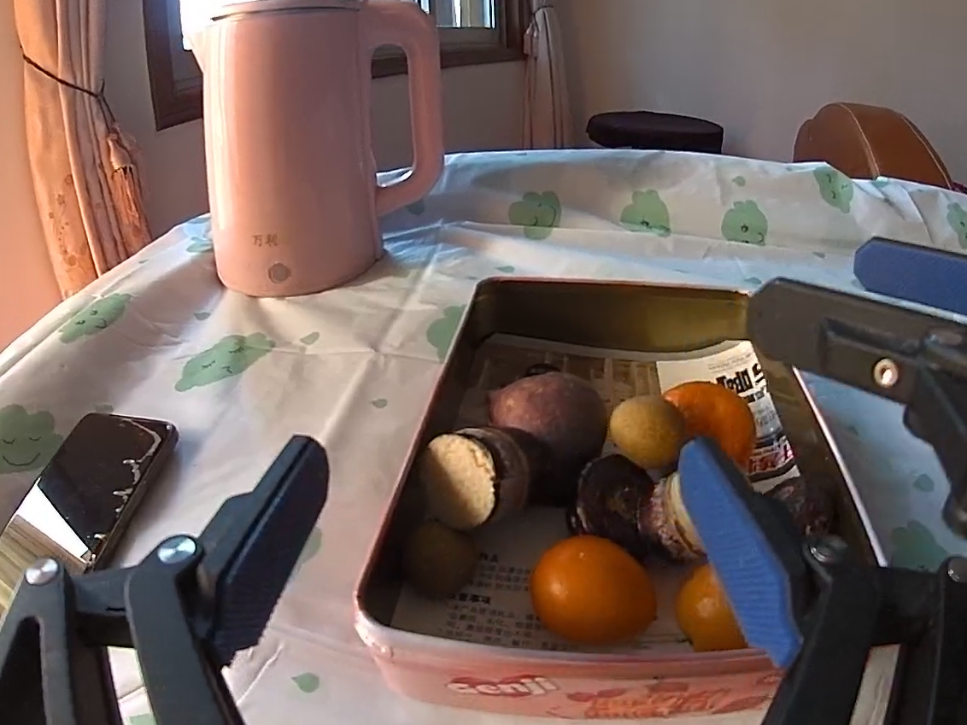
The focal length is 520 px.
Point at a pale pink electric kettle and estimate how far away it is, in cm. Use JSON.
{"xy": [311, 145], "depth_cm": 33.4}
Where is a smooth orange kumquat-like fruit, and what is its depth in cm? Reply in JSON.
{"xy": [594, 588], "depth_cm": 13.4}
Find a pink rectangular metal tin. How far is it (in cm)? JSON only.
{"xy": [566, 675], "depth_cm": 10.0}
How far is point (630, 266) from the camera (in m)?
0.367
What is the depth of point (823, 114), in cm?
154.0
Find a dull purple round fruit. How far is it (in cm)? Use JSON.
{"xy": [549, 415], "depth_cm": 18.2}
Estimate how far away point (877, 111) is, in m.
1.241
